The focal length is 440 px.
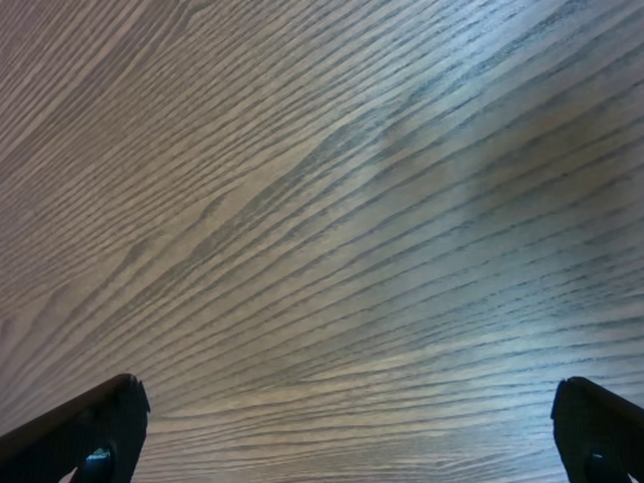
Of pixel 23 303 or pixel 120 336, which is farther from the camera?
pixel 23 303

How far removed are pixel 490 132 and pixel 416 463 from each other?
0.194m

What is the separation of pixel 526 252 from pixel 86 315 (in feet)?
1.002

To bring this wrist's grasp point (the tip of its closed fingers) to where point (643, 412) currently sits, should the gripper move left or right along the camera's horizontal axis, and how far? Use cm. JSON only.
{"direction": "right", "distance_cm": 4.9}

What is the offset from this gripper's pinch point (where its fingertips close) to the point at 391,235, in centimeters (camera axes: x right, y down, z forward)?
(2.8, -3.7, 11.8)

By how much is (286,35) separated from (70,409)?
17.7 centimetres

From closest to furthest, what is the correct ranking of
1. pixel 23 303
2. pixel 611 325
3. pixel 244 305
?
pixel 611 325, pixel 244 305, pixel 23 303

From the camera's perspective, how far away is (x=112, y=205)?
0.926 ft

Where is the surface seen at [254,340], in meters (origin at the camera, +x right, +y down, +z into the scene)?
(-0.041, 0.061, 0.272)

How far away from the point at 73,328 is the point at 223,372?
13.6 cm

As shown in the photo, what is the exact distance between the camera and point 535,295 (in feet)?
0.634

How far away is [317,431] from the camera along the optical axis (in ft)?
0.912

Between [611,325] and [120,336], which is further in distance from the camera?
[120,336]

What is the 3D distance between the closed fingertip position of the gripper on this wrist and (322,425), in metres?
0.198

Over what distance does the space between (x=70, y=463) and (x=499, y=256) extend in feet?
0.573

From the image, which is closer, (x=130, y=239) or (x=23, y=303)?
(x=130, y=239)

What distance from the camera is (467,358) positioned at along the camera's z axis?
21.8 centimetres

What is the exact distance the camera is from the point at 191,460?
343 millimetres

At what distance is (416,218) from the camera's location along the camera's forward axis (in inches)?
8.04

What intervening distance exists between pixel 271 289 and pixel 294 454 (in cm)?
12.3

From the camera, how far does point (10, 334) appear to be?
38.3cm

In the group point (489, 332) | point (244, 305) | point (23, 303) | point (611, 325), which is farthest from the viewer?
point (23, 303)

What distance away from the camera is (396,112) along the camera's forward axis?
0.628 feet

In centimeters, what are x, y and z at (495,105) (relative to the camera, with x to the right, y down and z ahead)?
(7.2, -5.6, 17.4)

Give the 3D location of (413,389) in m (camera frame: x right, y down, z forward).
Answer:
(0.051, 0.082, 0.238)

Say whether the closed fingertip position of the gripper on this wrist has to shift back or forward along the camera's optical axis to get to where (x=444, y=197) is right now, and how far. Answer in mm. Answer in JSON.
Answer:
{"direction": "forward", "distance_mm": 101}

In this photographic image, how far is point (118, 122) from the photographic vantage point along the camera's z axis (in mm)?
257
